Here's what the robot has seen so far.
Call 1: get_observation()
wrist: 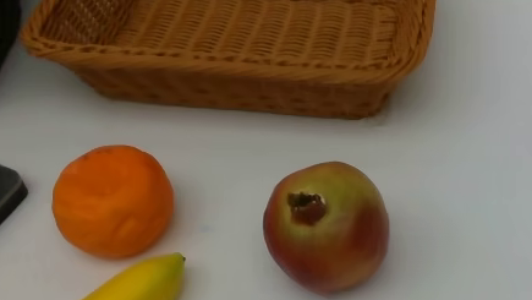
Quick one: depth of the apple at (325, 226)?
Roughly 40 cm from the viewpoint.
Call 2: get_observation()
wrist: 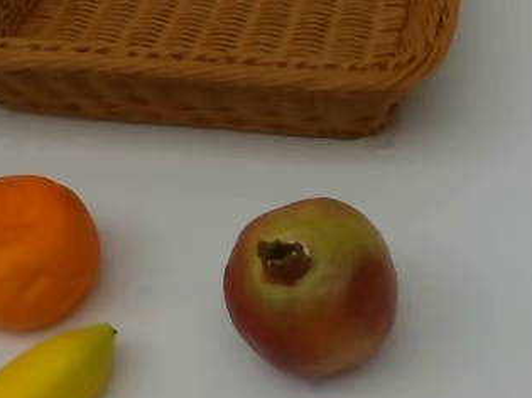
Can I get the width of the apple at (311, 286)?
I'd estimate 7 cm.
